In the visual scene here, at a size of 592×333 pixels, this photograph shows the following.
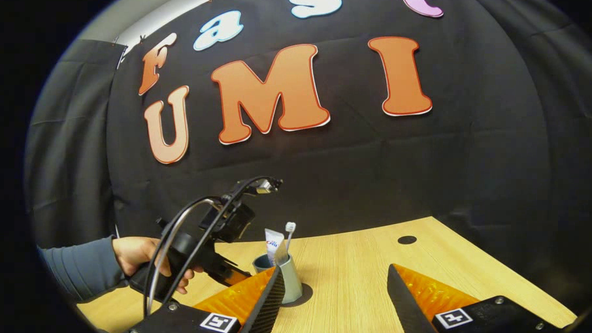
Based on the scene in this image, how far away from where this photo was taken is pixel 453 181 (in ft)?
1.669

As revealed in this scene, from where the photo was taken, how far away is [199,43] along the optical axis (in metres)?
0.687

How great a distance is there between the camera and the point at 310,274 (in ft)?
1.364

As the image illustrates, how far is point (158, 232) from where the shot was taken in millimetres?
755

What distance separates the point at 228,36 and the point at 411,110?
744mm

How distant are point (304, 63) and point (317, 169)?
37.4cm

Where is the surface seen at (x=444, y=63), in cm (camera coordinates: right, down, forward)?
(43.8, -38.5, 45.1)

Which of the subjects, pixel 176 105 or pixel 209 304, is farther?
pixel 176 105

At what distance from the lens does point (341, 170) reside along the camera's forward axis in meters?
0.600

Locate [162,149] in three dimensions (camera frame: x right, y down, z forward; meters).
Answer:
(-0.587, -0.091, 0.773)

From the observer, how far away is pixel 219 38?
65.9 cm

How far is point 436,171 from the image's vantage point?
0.522 meters

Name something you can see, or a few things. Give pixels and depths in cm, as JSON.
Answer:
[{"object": "bench", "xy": [353, 323], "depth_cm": 22.3}, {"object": "coaster", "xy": [305, 295], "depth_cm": 33.4}]

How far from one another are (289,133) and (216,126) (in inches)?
10.66

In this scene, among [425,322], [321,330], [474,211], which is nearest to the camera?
[425,322]

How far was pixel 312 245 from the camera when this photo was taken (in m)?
0.587

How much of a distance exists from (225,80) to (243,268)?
67.1 cm

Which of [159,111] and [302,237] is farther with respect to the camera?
[159,111]
